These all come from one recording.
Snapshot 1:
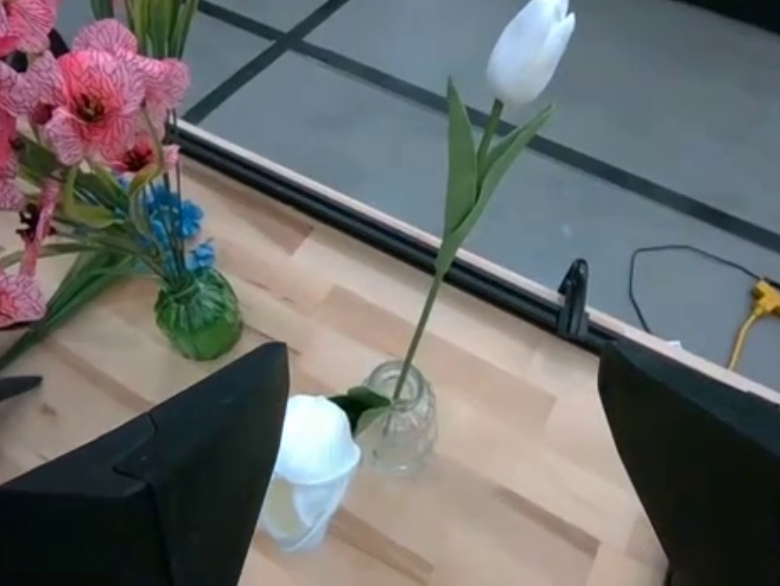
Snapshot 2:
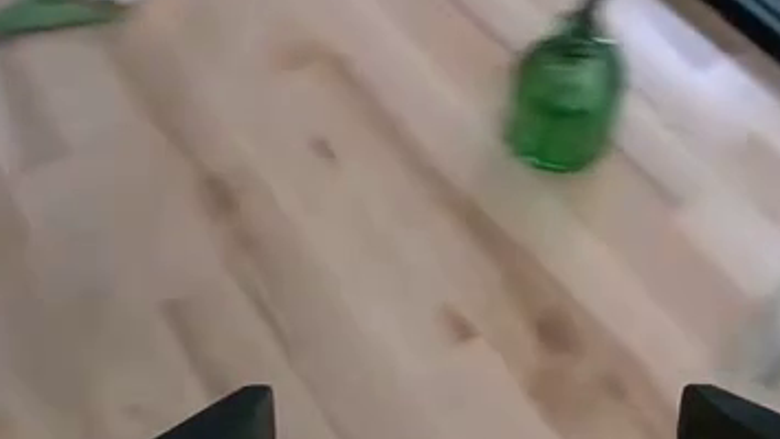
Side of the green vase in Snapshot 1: left.
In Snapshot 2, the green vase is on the right.
